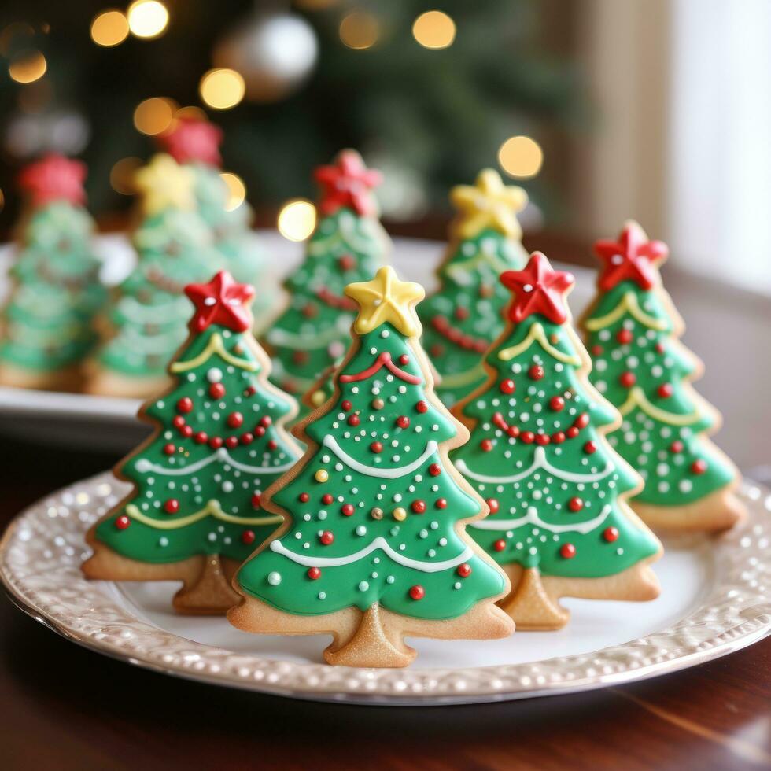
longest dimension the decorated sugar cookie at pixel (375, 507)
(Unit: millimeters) 103 mm.
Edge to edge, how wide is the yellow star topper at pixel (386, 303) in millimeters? 19 mm.
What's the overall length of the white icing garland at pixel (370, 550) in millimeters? 52 mm.
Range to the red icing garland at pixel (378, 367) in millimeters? 449 mm.
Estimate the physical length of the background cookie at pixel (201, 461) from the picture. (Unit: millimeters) 93 mm.
